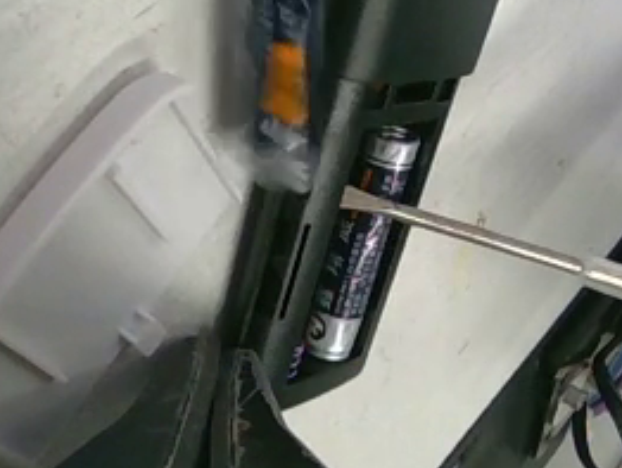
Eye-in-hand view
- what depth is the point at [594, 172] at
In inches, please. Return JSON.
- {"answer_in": 11.6}
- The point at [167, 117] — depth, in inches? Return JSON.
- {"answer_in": 4.6}
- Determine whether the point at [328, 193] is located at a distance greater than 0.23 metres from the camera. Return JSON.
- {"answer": false}
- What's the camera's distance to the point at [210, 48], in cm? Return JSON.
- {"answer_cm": 11.9}
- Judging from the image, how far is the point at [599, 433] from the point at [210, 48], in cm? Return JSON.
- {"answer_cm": 38.8}
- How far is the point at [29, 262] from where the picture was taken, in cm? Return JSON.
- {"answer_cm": 10.6}
